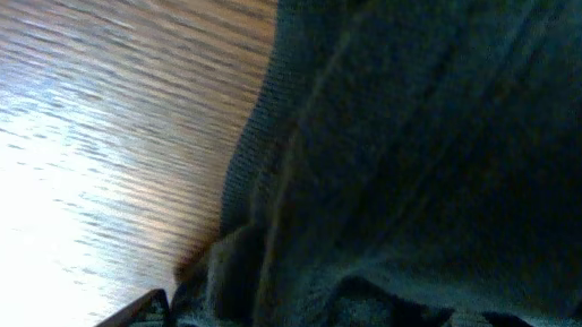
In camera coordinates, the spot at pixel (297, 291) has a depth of 85 mm.
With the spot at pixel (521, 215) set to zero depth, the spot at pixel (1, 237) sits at 20 mm.
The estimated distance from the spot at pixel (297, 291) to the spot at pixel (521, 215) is 53 mm.
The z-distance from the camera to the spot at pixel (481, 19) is 66 mm.
